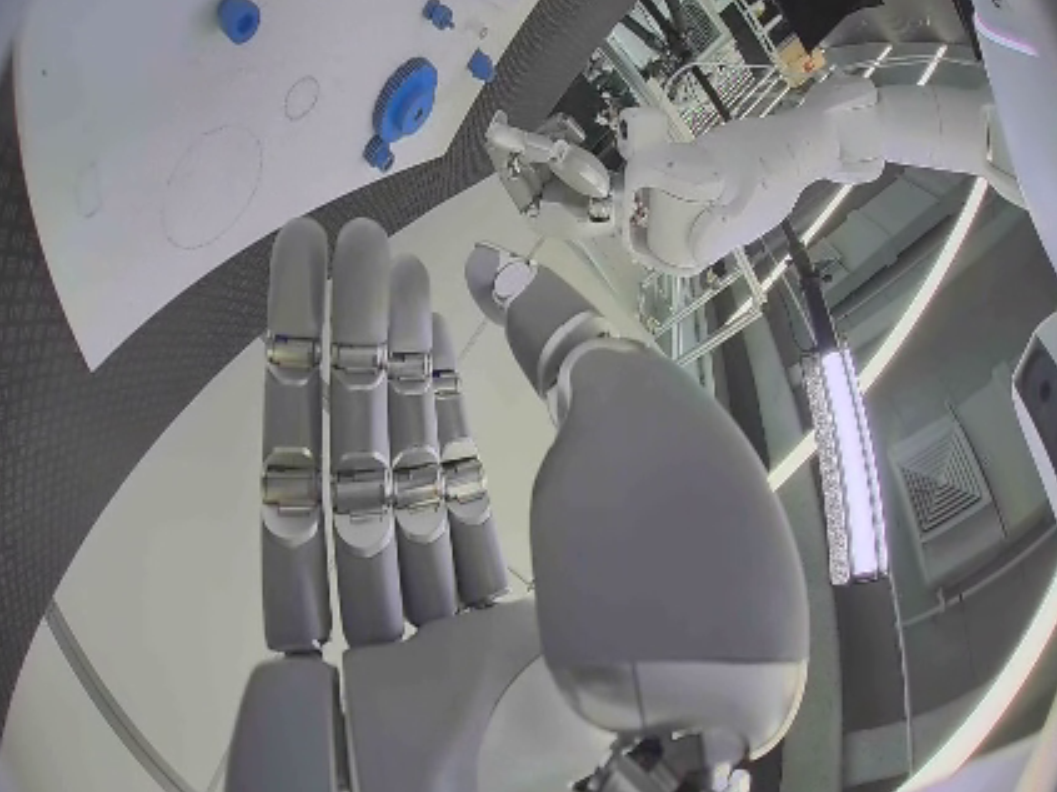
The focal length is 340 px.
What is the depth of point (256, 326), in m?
0.269
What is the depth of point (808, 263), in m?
0.564
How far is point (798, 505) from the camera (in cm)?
187.6
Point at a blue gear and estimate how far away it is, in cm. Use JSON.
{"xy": [403, 106], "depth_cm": 21.4}
